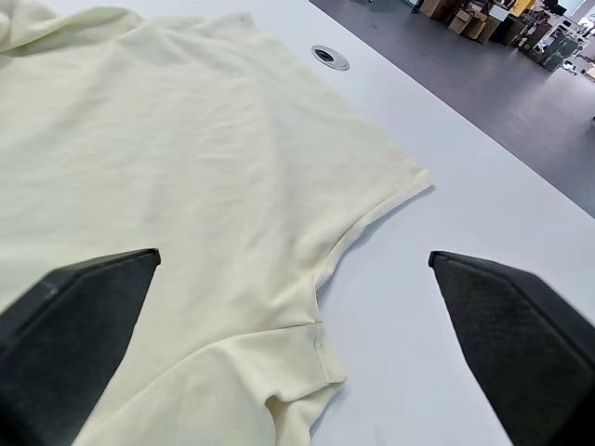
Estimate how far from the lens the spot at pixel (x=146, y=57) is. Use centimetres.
26.8 centimetres.

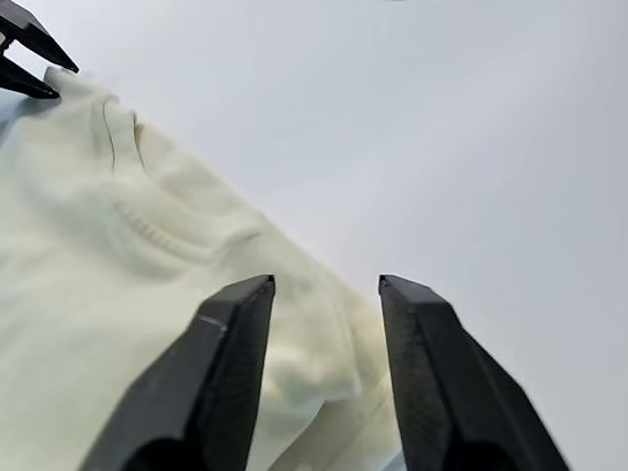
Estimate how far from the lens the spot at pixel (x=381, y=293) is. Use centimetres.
10.2 centimetres.

